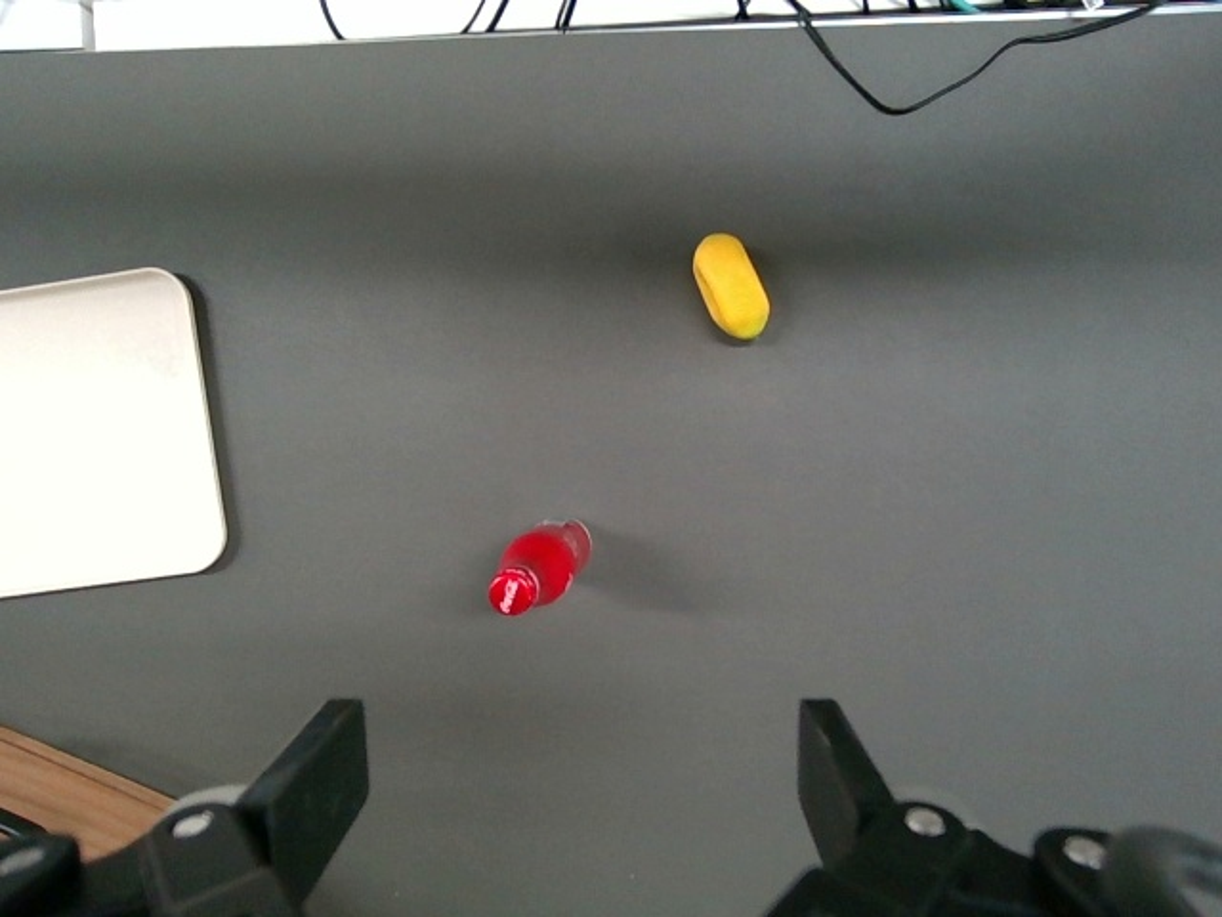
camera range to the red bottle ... 0.508 m
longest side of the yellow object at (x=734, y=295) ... 0.086 m
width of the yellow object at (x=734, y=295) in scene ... 0.046 m
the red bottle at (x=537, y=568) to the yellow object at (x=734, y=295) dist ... 0.252 m
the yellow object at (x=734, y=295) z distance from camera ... 0.574 m
